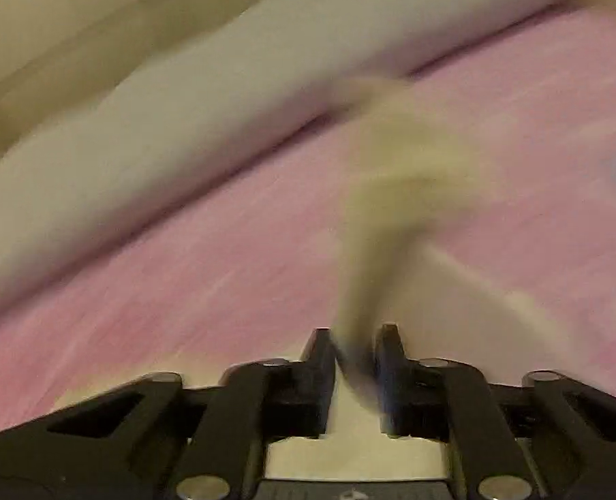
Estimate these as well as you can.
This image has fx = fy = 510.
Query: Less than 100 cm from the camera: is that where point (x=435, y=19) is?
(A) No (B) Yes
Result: B
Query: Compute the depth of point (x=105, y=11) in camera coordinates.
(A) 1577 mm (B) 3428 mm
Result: A
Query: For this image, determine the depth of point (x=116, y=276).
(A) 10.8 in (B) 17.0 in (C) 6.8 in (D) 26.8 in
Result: D
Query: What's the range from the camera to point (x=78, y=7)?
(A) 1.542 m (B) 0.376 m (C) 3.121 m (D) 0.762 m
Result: A
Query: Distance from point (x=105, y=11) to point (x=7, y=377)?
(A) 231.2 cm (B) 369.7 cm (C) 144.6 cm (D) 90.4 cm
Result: C
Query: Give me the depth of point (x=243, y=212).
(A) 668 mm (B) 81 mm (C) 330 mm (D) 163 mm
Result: A
